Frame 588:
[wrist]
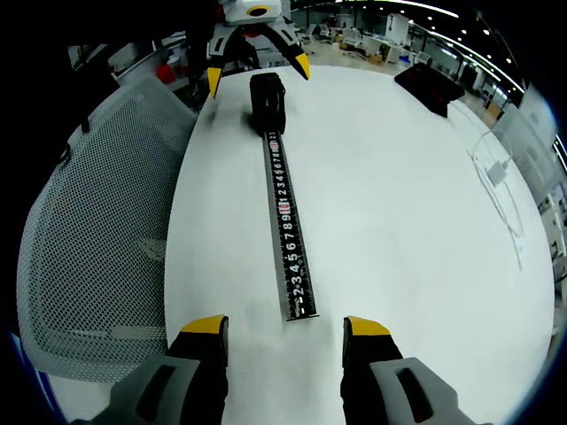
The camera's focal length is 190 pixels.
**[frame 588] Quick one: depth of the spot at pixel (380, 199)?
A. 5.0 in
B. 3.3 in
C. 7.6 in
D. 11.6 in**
C.

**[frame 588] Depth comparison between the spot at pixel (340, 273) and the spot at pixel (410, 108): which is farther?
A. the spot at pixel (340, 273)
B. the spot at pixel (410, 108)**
B.

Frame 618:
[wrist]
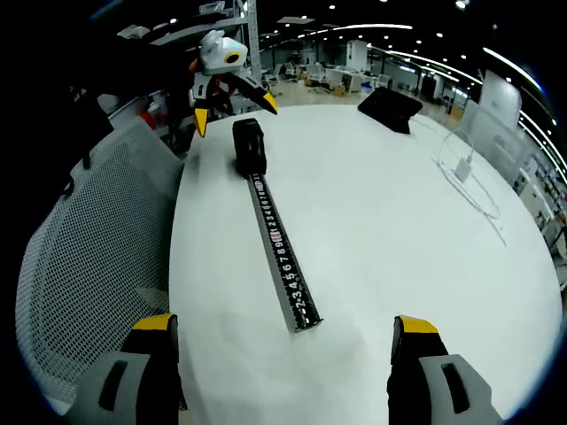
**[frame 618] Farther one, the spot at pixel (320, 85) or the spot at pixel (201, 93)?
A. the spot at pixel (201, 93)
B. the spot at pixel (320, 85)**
B.

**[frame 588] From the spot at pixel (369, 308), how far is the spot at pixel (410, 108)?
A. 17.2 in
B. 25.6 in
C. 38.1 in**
A.

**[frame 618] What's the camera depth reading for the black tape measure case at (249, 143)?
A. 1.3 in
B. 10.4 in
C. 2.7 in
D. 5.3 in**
B.

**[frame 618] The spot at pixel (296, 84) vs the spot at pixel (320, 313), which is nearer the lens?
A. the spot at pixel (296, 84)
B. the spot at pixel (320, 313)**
B.

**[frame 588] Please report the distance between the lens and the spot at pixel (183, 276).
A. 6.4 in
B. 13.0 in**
A.

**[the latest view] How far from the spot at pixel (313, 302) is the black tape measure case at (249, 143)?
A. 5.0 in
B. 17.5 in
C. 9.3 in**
C.

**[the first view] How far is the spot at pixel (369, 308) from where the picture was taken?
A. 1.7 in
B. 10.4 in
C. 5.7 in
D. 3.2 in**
C.

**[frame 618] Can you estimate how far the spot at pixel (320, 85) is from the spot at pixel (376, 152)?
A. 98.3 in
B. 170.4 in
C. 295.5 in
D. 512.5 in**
B.

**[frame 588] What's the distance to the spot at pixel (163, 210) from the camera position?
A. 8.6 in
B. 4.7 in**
A.

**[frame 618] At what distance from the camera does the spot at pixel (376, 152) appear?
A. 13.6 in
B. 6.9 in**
A.

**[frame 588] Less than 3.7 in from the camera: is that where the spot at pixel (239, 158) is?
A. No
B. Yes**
A.

